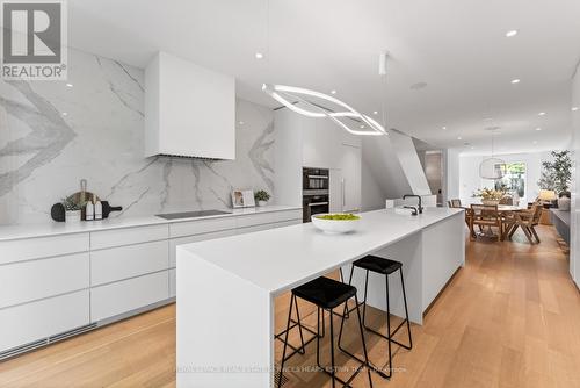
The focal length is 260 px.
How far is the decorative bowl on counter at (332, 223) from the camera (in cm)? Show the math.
Edges: (311, 221), (359, 221)
True size ≈ 33.7 cm
Size in pixels = 359 − 311 = 48 px
Depth = focal length × true size / size in pixels = 260 × 33.7 / 48 = 182.5 cm
